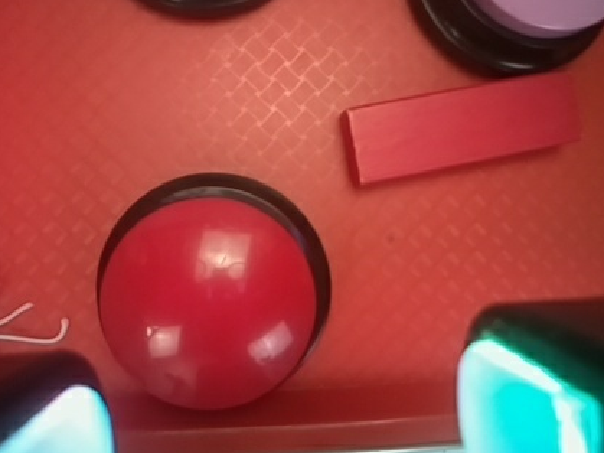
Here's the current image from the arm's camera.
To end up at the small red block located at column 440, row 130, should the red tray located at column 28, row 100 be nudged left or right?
Right
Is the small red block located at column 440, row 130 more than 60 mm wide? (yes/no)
No
